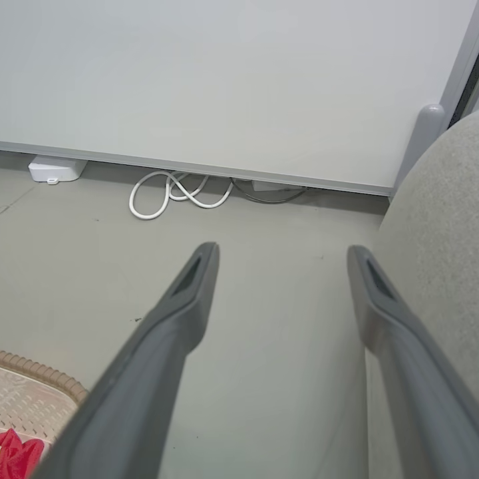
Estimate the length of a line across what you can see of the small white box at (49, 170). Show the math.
True size ≈ 10.2 cm
Opposite edges: (28, 168), (80, 173)
Size in pixels = √((80 - 28)² + (173 - 168)²) = 52 px
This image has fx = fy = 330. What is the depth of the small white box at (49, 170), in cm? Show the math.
Depth = focal length · true size / size in pixels = 330 · 10.2 / 52 = 64.7 cm
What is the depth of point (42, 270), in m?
0.508
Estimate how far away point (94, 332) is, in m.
0.440
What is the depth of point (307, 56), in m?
0.483
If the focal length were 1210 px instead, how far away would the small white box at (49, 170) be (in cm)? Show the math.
Depth = focal length · true size / size in pixels = 1210 · 10.2 / 52 = 237.3 cm
